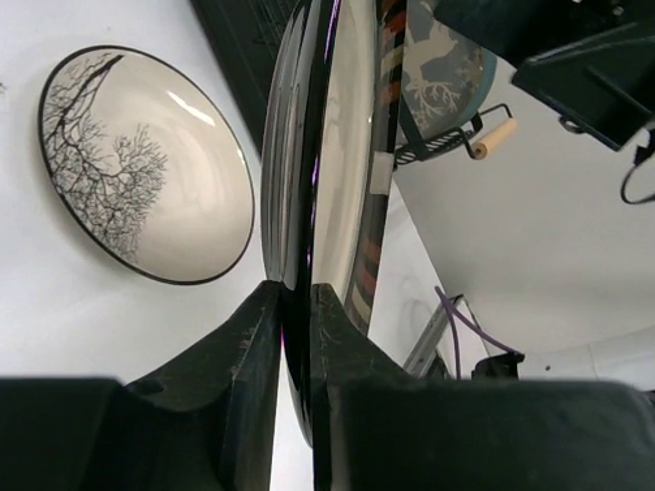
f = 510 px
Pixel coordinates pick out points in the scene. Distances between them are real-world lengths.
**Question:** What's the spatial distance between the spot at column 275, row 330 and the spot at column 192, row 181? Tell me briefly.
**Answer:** Roughly 14.1 in in a straight line.

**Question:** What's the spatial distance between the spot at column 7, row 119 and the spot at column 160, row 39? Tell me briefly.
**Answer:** Roughly 8.1 in in a straight line.

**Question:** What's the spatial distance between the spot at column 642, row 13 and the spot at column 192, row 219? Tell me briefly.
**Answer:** Roughly 13.8 in in a straight line.

